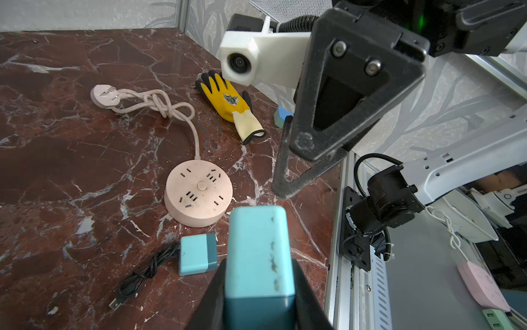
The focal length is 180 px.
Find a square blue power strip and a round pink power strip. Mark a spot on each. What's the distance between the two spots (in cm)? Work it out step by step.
Square blue power strip: pixel (198, 252), depth ≈ 23.4 cm
Round pink power strip: pixel (198, 191), depth ≈ 28.2 cm
Gap in the image plane ≈ 6.7 cm
Depth gap = 28.2 - 23.4 = 4.8 cm
Total distance = √(gap in the image plane² + depth gap²) = √(6.7² + 4.8²) = 8.2 cm
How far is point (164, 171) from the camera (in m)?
0.308
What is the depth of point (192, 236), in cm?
24.4
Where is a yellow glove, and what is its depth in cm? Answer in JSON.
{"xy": [233, 107], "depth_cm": 45.9}
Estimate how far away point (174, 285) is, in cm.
22.6
